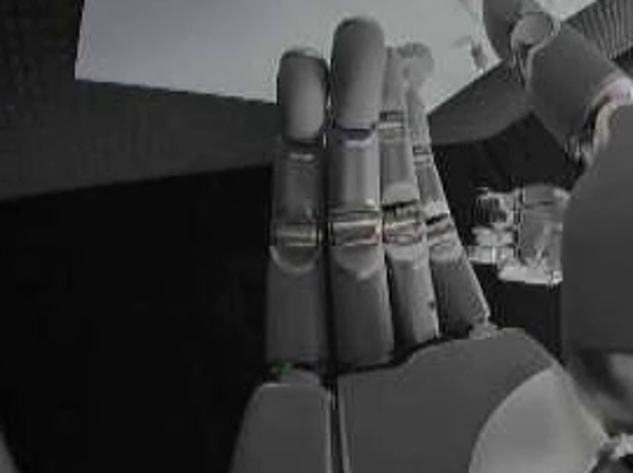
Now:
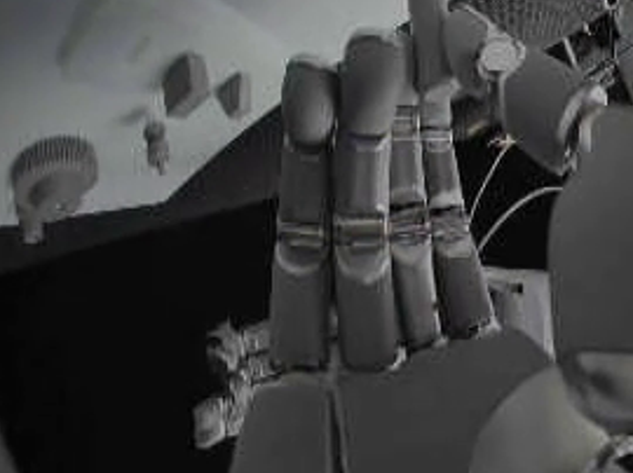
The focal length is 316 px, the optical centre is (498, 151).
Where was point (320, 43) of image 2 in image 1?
[557, 9]
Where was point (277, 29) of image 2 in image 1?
out of view
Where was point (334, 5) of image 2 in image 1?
out of view
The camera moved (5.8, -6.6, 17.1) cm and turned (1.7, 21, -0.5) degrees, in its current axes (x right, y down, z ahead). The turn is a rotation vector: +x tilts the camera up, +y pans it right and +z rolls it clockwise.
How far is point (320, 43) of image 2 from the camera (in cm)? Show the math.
In image 1: (557, 9)
Lens distortion: too large to triangulate
Depth ≈ 18.8 cm
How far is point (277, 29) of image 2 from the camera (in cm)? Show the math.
In image 1: out of view, so can't triangulate
Depth ≈ 14.4 cm
